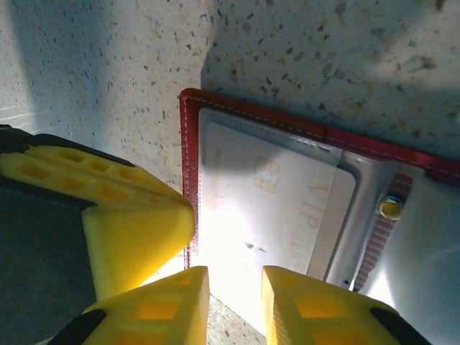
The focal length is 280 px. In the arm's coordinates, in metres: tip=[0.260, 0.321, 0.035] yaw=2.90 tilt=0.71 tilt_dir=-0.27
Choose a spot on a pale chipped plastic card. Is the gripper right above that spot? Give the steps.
Pale chipped plastic card: pixel (275, 193)
Spot straight below the gripper: (267, 251)
Gap right in the image ≈ 0.002 m
Gap up in the image ≈ 0.025 m
Image right, in the arm's axes = (cos(yaw), sin(yaw)) = (cos(2.90), sin(2.90)) = (-0.971, 0.239)
Image up, in the arm's axes = (-sin(yaw), cos(yaw)) = (-0.239, -0.971)
Move = gap right × image right + gap up × image up = 0.002 × (-0.971, 0.239) + 0.025 × (-0.239, -0.971) = (-0.008, -0.024) m
New position = tip + move = (0.260, 0.321) + (-0.008, -0.024) = (0.252, 0.297) m
Distance to move = √((-0.008)² + (-0.024)²) = 0.025 m
Lined up (within 0.02 m)? 0.025 ≥ 0.02, so no
